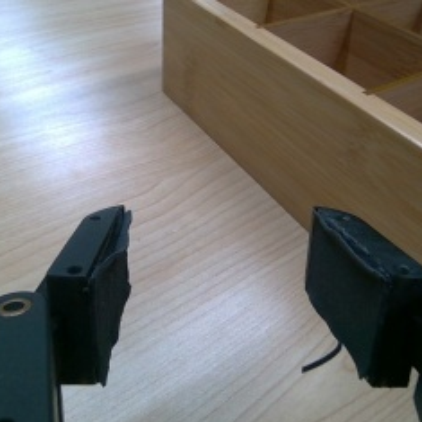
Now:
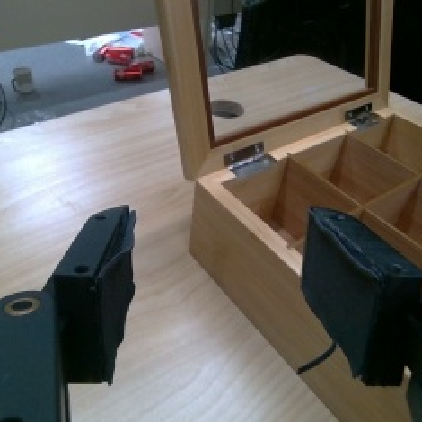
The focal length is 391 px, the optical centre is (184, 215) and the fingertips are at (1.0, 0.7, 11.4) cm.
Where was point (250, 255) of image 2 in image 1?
[219, 53]
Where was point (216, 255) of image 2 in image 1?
[186, 77]
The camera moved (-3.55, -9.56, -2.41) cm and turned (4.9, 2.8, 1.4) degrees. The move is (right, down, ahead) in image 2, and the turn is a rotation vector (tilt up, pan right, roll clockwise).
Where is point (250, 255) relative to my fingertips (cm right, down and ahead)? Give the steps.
Same point in image 1: (219, 53)
Lens distortion: small
Without the rotation = (219, 53) rotated by (-4.9, -2.8, -1.4) degrees = (196, 91)
Disparity in y = 91 - 255 = -164 px
Pixels from centre = 91 - 215 = -124 px
Depth = (focal length * move down - pixels from centre * move ahead) / disparity = (391 * (-9.56) - (-124) * (-2.41)) / (-164) = (-3737.96 - 298.84) / (-164) = -4036.8 / (-164) = 24.6 cm
Right of the camera = (x - centre x) * depth / focal length = (250 - 184) * 24.6 / 391 = 4.2 cm
Down from the camera = (y - centre y) * depth / focal length = (255 - 215) * 24.6 / 391 = 2.5 cm
Offset = (right, down, depth) - fingertips = (4.2, 2.5, 24.6) - (1.0, 0.7, 11.4) = (3.2, 1.8, 13.2) cm
Would closing now pinch that exact spot? no
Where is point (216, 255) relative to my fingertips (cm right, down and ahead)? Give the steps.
Same point in image 1: (186, 77)
Lens distortion: small
Without the rotation = (186, 77) rotated by (-4.9, -2.8, -1.4) degrees = (164, 114)
Disparity in y = 114 - 255 = -141 px
Pixels from centre = 114 - 215 = -101 px
Depth = (focal length * move down - pixels from centre * move ahead) / disparity = (391 * (-9.56) - (-101) * (-2.41)) / (-141) = (-3737.96 - 243.41) / (-141) = -3981.37 / (-141) = 28.2 cm
Right of the camera = (x - centre x) * depth / focal length = (216 - 184) * 28.2 / 391 = 2.3 cm
Down from the camera = (y - centre y) * depth / focal length = (255 - 215) * 28.2 / 391 = 2.9 cm
Offset = (right, down, depth) - fingertips = (2.3, 2.9, 28.2) - (1.0, 0.7, 11.4) = (1.3, 2.2, 16.8) cm
Would closing now pinch that exact spot? no
